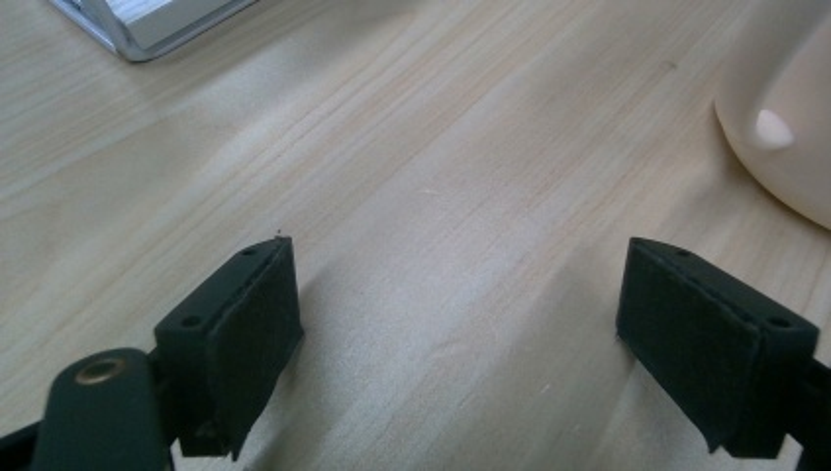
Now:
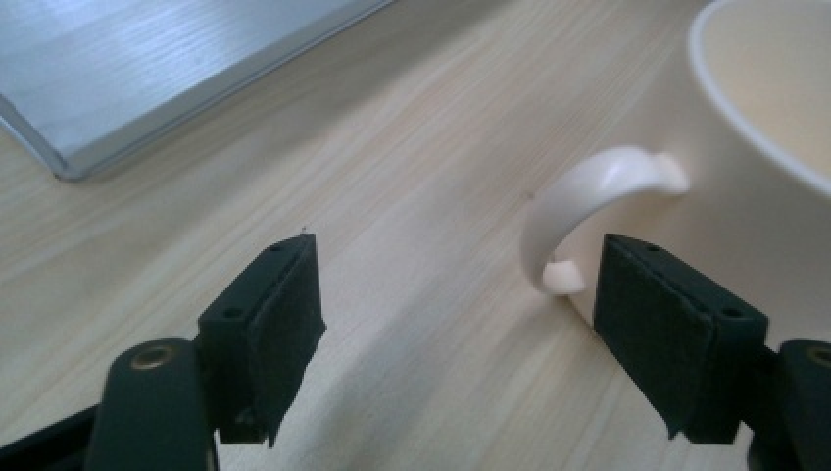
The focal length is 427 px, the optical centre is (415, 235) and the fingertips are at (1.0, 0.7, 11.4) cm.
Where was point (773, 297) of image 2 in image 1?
out of view
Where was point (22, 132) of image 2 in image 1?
[91, 12]
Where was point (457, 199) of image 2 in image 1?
[581, 71]
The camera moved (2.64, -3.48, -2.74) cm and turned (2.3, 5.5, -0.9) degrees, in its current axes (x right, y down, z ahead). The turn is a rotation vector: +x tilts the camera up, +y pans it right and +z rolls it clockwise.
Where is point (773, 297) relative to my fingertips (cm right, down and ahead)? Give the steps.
In image 1: out of view, so can't triangulate
Depth by eye: about 9.9 cm
Right of the camera = (x - centre x) * depth / focal length = (773 - 415) * 9.9 / 427 = 8.3 cm
Down from the camera = (y - centre y) * depth / focal length = (297 - 235) * 9.9 / 427 = 1.4 cm
Offset = (right, down, depth) - fingertips = (8.3, 1.4, 9.9) - (1.0, 0.7, 11.4) = (7.3, 0.7, -1.5) cm
Is that point where the fingertips would close? no
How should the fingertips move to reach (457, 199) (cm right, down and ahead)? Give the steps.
In image 1: (581, 71)
Lens distortion: small
With the camera's turn undone = (581, 71) rotated by (-2.3, -5.5, 0.9) degrees = (536, 97)
Shift in y = 97 - 199 = -102 px
Pixels from centre = 97 - 235 = -138 px
Depth = (focal length * move down - pixels from centre * move ahead) / shift = (427 * (-3.48) - (-138) * (-2.74)) / (-102) = (-1485.96 - 378.12) / (-102) = -1864.08 / (-102) = 18.3 cm
Right of the camera = (x - centre x) * depth / focal length = (457 - 415) * 18.3 / 427 = 1.8 cm
Down from the camera = (y - centre y) * depth / focal length = (199 - 235) * 18.3 / 427 = -1.5 cm
Offset = (right, down, depth) - fingertips = (1.8, -1.5, 18.3) - (1.0, 0.7, 11.4) = (0.8, -2.2, 6.9) cm
Is that point where the fingertips would close? no
